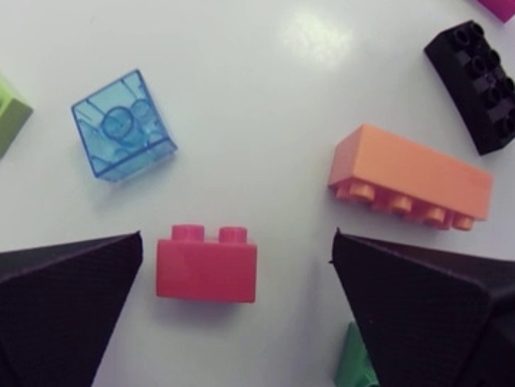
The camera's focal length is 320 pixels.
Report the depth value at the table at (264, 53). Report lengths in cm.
14.1 cm
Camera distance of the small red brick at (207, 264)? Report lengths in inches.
3.7 in
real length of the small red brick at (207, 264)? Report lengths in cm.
3.1 cm
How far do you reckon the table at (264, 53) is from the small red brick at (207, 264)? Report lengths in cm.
9.5 cm
